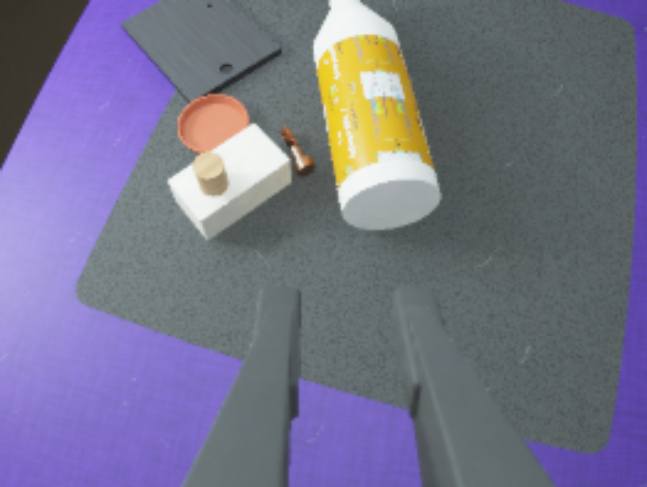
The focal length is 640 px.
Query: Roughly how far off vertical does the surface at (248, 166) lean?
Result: roughly 89°
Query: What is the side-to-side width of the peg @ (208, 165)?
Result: roughly 0.8 in
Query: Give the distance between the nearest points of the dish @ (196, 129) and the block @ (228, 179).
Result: roughly 0.3 in
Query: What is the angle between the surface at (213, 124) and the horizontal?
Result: roughly 0°
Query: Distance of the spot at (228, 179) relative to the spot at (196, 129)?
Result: roughly 3.2 in
